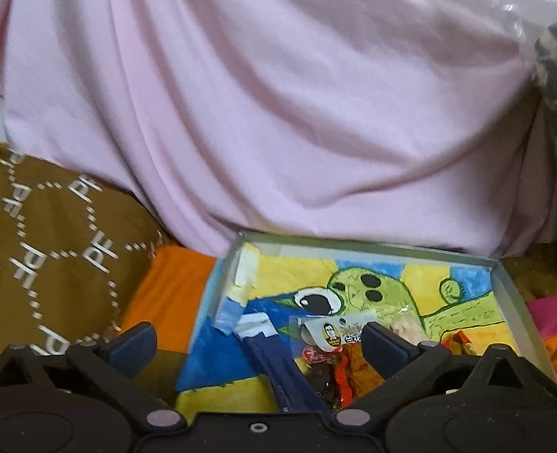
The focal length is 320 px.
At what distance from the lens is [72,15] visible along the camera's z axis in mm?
253

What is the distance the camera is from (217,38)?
1.052 ft

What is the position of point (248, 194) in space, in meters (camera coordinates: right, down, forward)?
(-0.032, -0.034, 0.348)

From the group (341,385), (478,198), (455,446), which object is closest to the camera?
(455,446)

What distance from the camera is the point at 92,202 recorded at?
0.267 meters

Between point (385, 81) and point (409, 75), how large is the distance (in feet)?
0.127

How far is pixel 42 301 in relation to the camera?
0.194m

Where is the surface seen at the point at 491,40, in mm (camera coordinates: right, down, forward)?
(304, -266, 327)

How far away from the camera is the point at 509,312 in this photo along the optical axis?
0.314 m

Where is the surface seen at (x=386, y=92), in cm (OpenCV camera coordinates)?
(13.1, -16.2, 35.2)

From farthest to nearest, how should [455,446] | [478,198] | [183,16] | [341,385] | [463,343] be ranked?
[478,198]
[183,16]
[463,343]
[341,385]
[455,446]

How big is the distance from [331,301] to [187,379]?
0.180m

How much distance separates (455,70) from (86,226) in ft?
1.565

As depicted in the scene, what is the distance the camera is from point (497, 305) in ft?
1.101

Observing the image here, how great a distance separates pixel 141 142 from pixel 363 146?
0.805 ft

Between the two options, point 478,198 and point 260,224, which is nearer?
point 260,224

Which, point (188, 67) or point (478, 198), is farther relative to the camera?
point (478, 198)

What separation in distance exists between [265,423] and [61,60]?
16.25 inches

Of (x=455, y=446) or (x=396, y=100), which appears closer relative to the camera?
(x=455, y=446)

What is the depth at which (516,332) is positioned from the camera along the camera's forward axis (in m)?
0.290

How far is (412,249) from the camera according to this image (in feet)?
1.230

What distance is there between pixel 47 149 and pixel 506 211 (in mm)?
633

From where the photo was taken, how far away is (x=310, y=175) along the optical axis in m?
0.362
